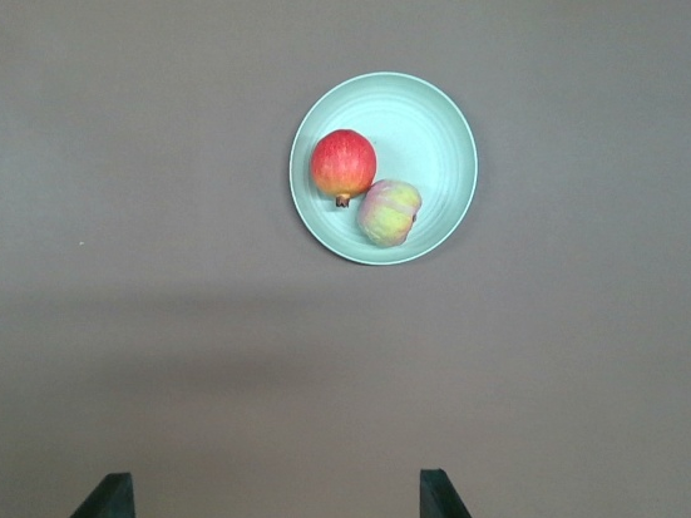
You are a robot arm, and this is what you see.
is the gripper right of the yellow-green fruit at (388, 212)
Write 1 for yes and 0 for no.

0

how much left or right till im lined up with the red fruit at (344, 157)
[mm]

The arm's lateral step to align the jaws with the red fruit at (344, 157) is 53 mm to the right.

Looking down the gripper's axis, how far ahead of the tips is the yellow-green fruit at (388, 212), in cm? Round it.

In the pointing direction, the distance still to close between the jaws and the yellow-green fruit at (388, 212) is 39 cm.

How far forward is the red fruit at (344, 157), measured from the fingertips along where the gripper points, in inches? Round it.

In the pointing direction, the distance still to close between the jaws and the red fruit at (344, 157) is 15 in.

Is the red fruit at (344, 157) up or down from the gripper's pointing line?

In the tool frame, pointing straight at the red fruit at (344, 157) requires the gripper to move up.

